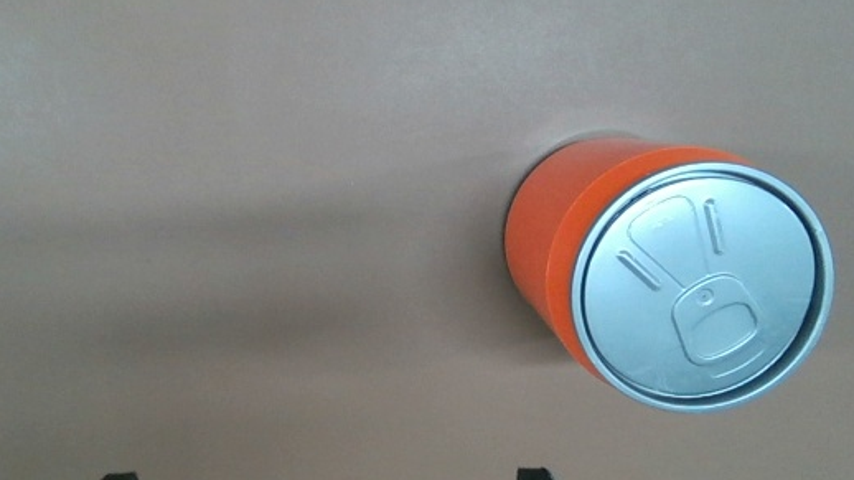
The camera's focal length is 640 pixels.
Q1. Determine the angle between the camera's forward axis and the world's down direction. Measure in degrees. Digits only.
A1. 11

